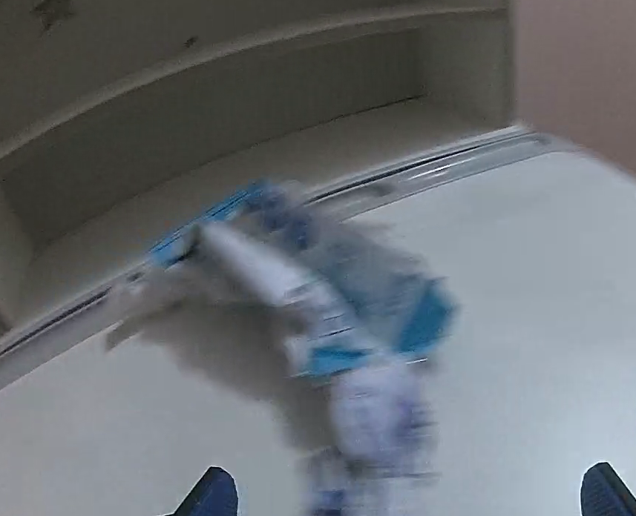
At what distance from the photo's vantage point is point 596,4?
0.569 metres

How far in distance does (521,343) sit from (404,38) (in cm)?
39.3

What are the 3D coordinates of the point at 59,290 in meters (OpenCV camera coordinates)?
(-0.217, 0.015, 0.338)

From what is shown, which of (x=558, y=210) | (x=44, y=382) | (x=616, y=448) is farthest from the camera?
(x=558, y=210)

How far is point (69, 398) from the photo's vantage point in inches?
9.30

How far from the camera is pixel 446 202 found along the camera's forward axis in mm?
315

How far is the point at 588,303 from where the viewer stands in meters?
0.212

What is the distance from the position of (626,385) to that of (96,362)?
292mm

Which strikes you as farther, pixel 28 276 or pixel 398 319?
pixel 28 276

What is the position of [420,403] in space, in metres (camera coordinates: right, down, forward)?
(0.037, 0.052, 0.156)

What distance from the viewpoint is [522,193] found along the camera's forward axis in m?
0.309

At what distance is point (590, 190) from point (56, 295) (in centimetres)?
42.6

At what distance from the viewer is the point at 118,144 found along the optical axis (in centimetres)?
41.5

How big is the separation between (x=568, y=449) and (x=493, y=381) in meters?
0.047

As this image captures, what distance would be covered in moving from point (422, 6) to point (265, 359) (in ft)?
1.213

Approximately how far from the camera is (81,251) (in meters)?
0.383

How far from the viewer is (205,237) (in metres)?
0.225

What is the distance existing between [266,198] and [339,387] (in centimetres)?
12.2

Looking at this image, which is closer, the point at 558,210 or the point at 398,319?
the point at 398,319

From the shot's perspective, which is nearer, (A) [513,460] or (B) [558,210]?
(A) [513,460]

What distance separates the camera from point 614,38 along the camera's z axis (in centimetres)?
61.8

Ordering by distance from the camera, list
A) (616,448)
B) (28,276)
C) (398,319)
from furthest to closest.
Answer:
(28,276) → (398,319) → (616,448)

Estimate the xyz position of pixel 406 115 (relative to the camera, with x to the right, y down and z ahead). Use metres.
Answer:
(0.088, -0.156, 0.469)
